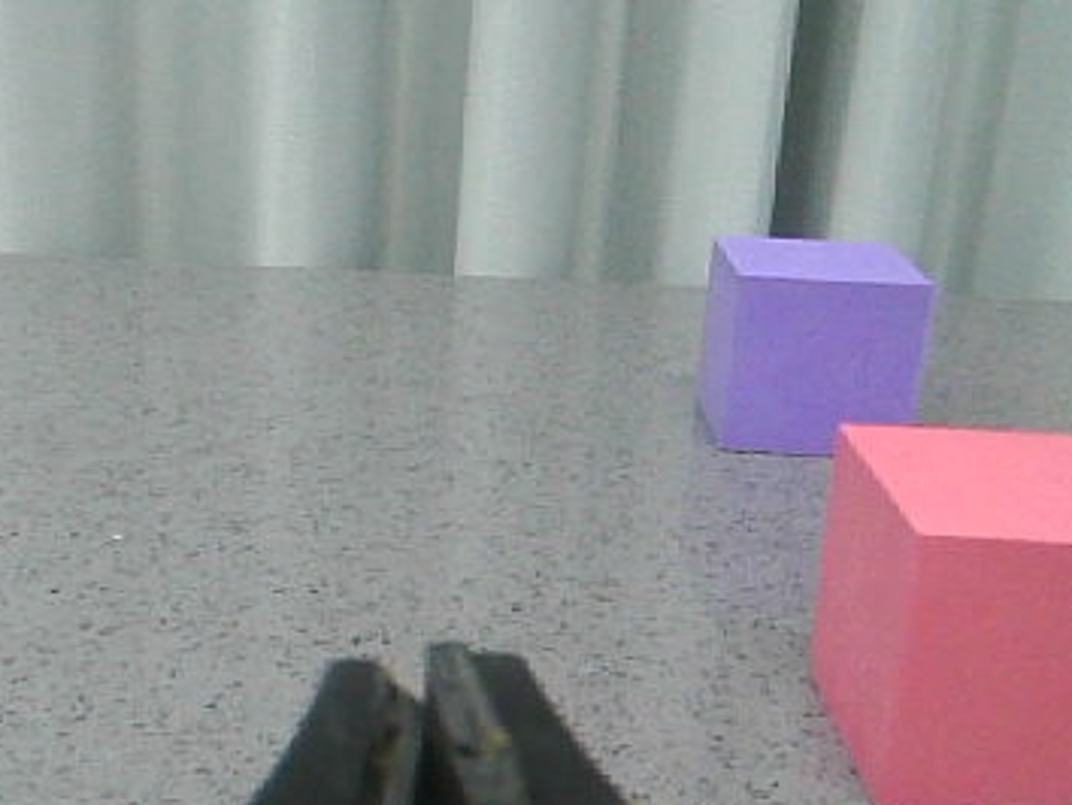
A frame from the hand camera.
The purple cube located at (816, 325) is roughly 7.0cm across.
